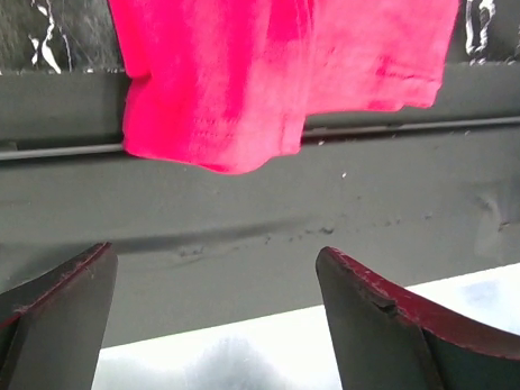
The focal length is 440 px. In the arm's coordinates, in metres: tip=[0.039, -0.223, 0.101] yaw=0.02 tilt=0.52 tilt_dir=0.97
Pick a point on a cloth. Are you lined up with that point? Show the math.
Cloth: at (256, 32)
Spot straight below the gripper: (161, 168)
Error right in the picture: about 0.038 m
Error up in the picture: about 0.068 m
Picture right, in the arm's axes = (cos(yaw), sin(yaw)) = (cos(0.02), sin(0.02)) = (1.000, 0.020)
Picture up, in the arm's axes = (-sin(yaw), cos(yaw)) = (-0.020, 1.000)
Move = error right * picture right + error up * picture up = 0.038 * (1.000, 0.020) + 0.068 * (-0.020, 1.000) = (0.037, 0.069) m
Goal = tip + move = (0.039, -0.223) + (0.037, 0.069) = (0.076, -0.154) m
Distance to move = sqrt(0.037^2 + 0.069^2) = 0.078 m
Lined up (within 0.02 m)? 0.078 >= 0.02, so no
